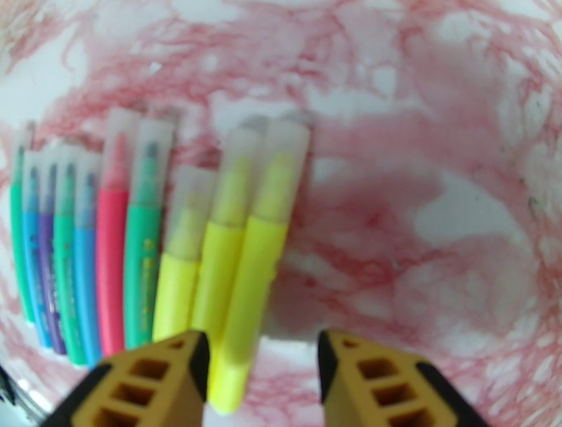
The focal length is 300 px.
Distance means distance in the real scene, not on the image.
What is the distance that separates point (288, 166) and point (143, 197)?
0.060 meters

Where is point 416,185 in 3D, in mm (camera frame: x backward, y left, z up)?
(-104, -60, 7)

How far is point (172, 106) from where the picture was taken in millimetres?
120

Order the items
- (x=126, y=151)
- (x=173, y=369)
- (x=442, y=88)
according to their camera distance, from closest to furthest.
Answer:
(x=173, y=369) → (x=442, y=88) → (x=126, y=151)

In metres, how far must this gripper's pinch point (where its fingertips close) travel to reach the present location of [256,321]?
0.019

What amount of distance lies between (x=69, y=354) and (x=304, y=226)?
0.513 feet

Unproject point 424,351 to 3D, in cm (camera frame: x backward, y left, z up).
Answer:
(-10.6, -7.4, -6.9)

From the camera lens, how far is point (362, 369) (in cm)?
6.9

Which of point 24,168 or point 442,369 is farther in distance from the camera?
point 24,168

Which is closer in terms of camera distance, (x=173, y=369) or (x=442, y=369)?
(x=173, y=369)

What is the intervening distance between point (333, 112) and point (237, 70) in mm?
44

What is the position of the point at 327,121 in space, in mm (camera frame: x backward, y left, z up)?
(-110, -24, 31)

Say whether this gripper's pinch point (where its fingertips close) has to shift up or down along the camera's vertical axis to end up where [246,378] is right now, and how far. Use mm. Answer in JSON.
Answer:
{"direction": "down", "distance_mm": 29}

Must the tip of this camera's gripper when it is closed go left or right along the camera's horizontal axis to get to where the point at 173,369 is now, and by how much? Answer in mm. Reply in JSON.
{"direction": "left", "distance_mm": 26}

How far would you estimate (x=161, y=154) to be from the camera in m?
0.116

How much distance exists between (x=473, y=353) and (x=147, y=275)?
0.162 m

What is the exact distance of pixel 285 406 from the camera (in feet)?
0.389

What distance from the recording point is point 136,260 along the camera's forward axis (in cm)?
11.4

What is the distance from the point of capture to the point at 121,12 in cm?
12.4

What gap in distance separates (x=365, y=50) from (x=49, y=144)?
0.579ft

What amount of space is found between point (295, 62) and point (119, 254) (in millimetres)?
113

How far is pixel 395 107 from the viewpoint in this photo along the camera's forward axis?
0.104 meters

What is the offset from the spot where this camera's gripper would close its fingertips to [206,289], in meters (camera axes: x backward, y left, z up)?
(-0.019, 0.025, 0.015)

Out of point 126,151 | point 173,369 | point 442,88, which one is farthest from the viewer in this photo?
point 126,151

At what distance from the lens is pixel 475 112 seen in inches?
3.82

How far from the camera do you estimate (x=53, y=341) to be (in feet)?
0.425

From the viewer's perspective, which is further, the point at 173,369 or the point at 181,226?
the point at 181,226
